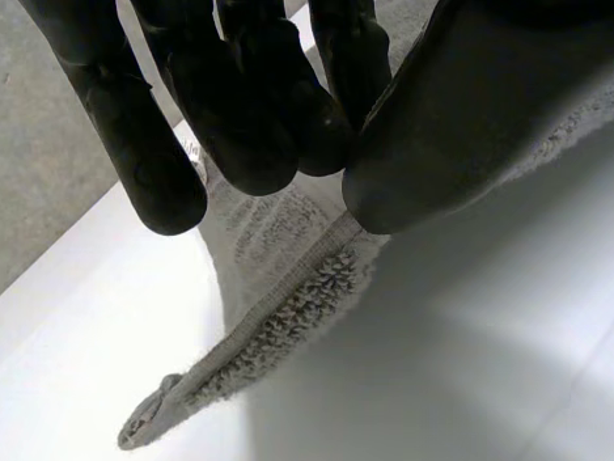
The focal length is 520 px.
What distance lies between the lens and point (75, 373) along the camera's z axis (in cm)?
37.1

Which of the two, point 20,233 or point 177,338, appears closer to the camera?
point 177,338

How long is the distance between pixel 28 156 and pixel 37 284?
137 mm

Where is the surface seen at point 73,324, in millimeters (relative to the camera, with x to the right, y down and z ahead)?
(-191, 77, 425)

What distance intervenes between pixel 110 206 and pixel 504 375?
0.488 m

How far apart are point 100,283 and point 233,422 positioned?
26.0 cm

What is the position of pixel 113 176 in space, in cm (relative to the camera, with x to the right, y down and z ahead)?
(-22.3, -6.3, 59.6)

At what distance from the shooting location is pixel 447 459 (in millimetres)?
168

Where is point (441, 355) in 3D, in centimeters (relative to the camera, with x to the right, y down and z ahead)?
(5.2, 4.8, 19.6)

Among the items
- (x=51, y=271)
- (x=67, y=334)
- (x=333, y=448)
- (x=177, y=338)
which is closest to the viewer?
(x=333, y=448)

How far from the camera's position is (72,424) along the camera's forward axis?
0.329 metres

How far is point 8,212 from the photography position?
21.80 inches

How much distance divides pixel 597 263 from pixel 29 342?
443mm

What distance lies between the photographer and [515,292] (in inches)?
7.68

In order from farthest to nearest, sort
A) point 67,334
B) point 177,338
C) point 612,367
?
point 67,334 → point 177,338 → point 612,367

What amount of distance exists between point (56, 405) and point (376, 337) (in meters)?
0.253

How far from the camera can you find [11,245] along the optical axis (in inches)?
22.16

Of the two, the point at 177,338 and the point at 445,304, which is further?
the point at 177,338

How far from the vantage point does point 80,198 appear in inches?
23.04

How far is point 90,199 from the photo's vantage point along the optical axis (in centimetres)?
59.0

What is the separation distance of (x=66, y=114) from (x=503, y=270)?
50.7 centimetres

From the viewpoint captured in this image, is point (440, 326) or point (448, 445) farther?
point (440, 326)

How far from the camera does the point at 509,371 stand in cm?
17.5
